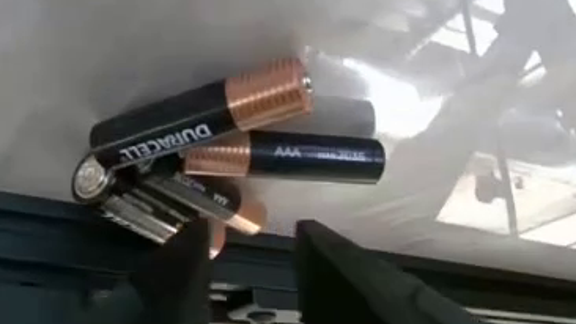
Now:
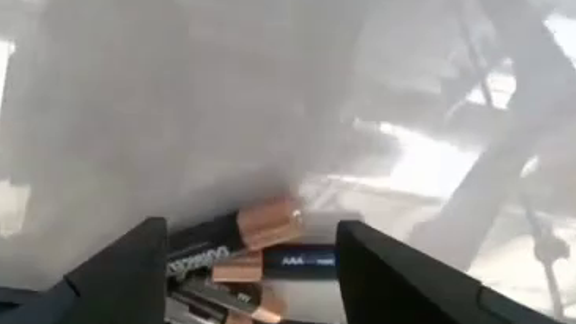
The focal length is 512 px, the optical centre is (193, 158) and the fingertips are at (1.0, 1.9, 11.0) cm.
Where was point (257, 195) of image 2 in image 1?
[249, 63]
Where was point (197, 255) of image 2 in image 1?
[168, 136]
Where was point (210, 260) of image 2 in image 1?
[185, 143]
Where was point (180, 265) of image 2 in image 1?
[145, 148]
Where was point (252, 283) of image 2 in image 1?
[233, 179]
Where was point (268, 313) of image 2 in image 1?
[245, 221]
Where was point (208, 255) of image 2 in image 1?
[183, 136]
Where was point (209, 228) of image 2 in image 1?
[186, 102]
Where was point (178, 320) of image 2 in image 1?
[138, 223]
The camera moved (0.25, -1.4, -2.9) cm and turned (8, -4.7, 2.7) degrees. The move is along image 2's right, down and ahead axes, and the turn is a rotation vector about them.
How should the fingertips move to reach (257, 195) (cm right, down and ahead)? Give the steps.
Match in image 1: (249, 63)
Lens distortion: small
Without the rotation = (249, 63) rotated by (-8, 4.7, -2.7) degrees = (288, 131)
Shift in y = 131 - 195 = -64 px
Pixels from centre = 131 - 158 = -27 px
Depth = (focal length * move down - pixels from centre * move ahead) / shift = (512 * (-1.4) - (-27) * (-2.9)) / (-64) = (-716.8 - 78.3) / (-64) = -795.1 / (-64) = 12.4 cm
Right of the camera = (x - centre x) * depth / focal length = (257 - 193) * 12.4 / 512 = 1.6 cm
Down from the camera = (y - centre y) * depth / focal length = (195 - 158) * 12.4 / 512 = 0.9 cm
From the fingertips = (right, down, depth) - fingertips = (1.6, 0.9, 12.4) - (1.0, 1.9, 11.0) = (0.6, -1.0, 1.4) cm
Between the fingers? no
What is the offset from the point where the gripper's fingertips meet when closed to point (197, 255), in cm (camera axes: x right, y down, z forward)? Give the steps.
Match in image 1: (168, 136)
Lens distortion: small
Without the rotation = (168, 136) rotated by (-8, 4.7, -2.7) degrees = (211, 208)
Shift in y = 208 - 255 = -47 px
Pixels from centre = 208 - 158 = 50 px
Depth = (focal length * move down - pixels from centre * move ahead) / shift = (512 * (-1.4) - 50 * (-2.9)) / (-47) = (-716.8 - (-145)) / (-47) = -571.8 / (-47) = 12.2 cm
Right of the camera = (x - centre x) * depth / focal length = (197 - 193) * 12.2 / 512 = 0.1 cm
Down from the camera = (y - centre y) * depth / focal length = (255 - 158) * 12.2 / 512 = 2.3 cm
From the fingertips = (right, down, depth) - fingertips = (0.1, 2.3, 12.2) - (1.0, 1.9, 11.0) = (-0.9, 0.4, 1.2) cm
Between the fingers? maybe
